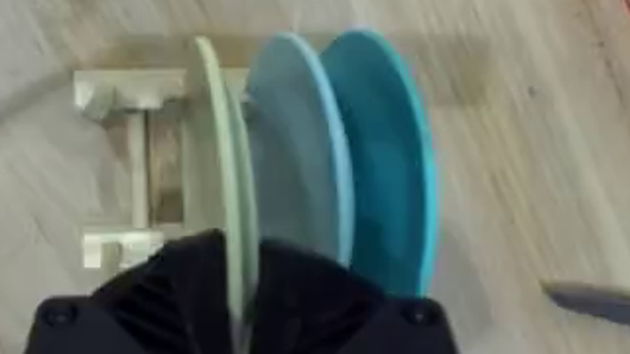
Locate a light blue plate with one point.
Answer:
(286, 132)

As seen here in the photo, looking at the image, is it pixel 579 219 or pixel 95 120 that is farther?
pixel 579 219

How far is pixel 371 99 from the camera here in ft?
0.79

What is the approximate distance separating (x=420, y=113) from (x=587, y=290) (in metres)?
0.19

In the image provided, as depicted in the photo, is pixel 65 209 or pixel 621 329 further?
pixel 621 329

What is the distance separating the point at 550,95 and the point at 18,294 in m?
0.26

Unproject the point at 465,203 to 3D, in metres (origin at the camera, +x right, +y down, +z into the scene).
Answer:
(0.070, 0.013, 0.347)

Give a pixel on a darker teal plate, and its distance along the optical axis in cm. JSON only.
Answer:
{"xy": [388, 162], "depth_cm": 23.3}

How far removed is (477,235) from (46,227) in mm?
200

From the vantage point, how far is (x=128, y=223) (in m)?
0.31

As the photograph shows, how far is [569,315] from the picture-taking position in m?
0.37

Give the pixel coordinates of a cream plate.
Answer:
(215, 142)

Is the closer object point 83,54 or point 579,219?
point 83,54

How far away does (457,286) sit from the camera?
13.98 inches

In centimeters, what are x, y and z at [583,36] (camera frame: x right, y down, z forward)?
(12.0, -6.3, 34.4)

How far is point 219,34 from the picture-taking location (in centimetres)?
30.6

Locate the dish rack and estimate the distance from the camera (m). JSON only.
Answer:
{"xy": [140, 164], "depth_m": 0.303}

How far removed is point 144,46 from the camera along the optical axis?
30.0cm

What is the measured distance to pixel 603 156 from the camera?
1.177 feet

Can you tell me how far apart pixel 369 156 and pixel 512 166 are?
13.2 cm

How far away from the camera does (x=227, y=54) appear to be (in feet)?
1.01
